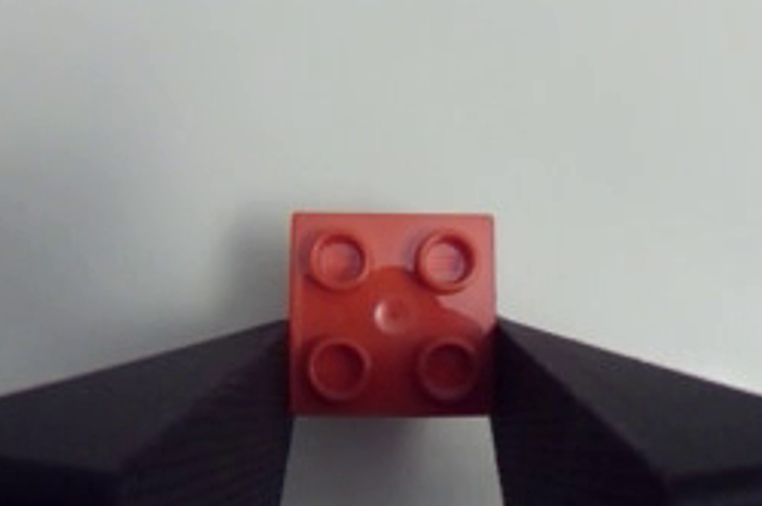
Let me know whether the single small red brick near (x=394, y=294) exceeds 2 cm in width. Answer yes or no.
Yes.
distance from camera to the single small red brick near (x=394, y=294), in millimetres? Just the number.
108
